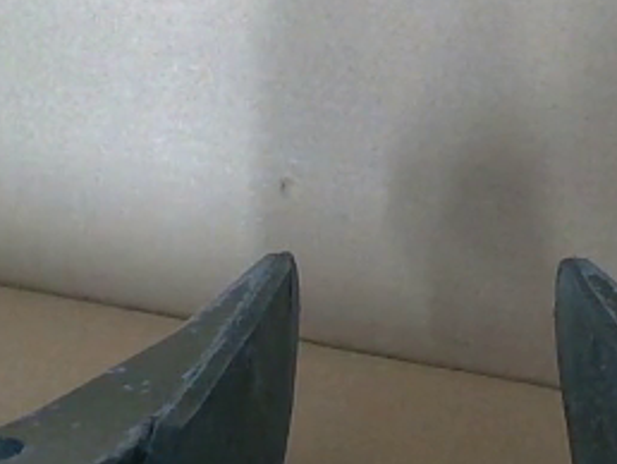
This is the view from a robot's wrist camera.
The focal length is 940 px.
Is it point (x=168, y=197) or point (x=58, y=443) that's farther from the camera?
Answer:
point (x=168, y=197)
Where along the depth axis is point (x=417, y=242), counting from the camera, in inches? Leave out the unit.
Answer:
7.0
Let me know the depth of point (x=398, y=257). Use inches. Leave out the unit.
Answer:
7.1
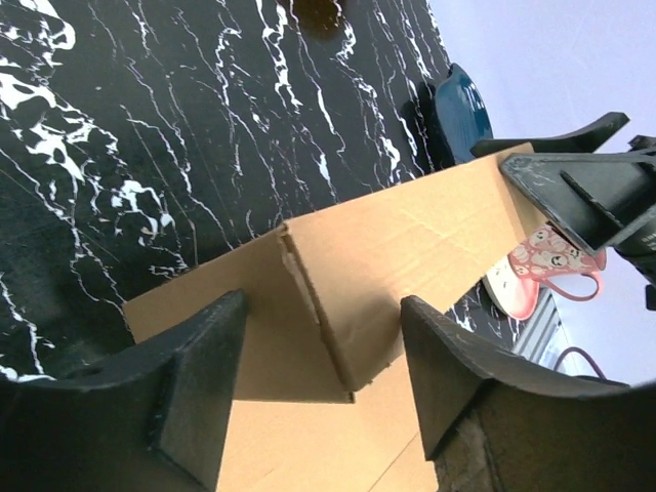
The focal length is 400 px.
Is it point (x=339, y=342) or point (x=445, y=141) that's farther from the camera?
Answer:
point (x=445, y=141)
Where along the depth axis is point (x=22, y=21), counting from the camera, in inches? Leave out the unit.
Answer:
9.7
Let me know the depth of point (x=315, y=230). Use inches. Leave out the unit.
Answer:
5.5
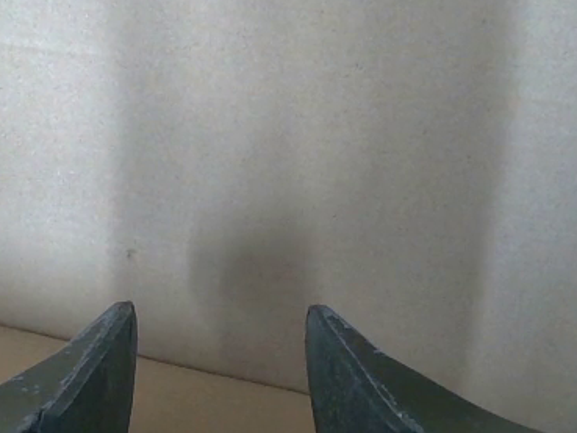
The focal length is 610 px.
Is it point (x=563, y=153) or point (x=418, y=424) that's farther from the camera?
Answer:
point (x=563, y=153)
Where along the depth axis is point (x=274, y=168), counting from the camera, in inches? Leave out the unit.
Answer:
6.4
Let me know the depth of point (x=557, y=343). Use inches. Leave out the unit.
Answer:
6.5
